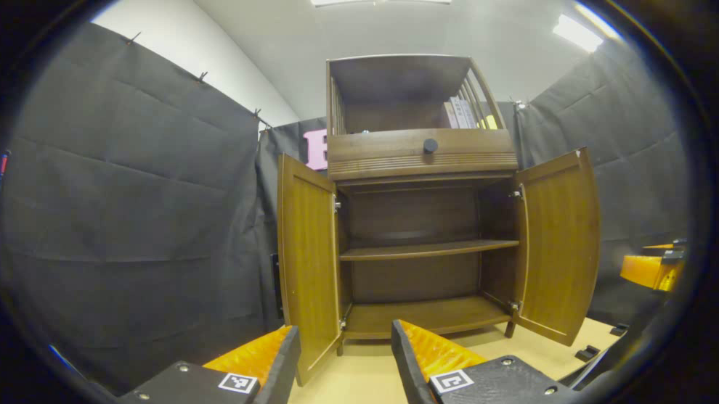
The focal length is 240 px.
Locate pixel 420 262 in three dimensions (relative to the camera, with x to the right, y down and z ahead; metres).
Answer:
(0.274, 0.298, 0.969)

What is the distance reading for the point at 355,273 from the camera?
0.946 m

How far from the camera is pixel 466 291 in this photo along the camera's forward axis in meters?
0.947

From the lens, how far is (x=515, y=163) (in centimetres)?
59.6

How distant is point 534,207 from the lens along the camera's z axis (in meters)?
0.510

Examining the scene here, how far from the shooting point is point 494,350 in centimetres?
48.0

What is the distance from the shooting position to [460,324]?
1.951 feet

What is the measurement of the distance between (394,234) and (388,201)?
0.166 metres

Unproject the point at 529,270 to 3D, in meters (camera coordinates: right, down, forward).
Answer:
(0.482, 0.210, 0.494)

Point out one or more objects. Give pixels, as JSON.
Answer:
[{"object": "open shoe cabinet", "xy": [422, 232]}]

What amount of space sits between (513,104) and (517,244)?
156.0cm

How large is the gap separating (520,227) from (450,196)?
478 mm

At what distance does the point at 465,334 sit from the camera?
633 millimetres

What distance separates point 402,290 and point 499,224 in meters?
0.521

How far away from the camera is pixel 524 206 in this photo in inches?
22.24
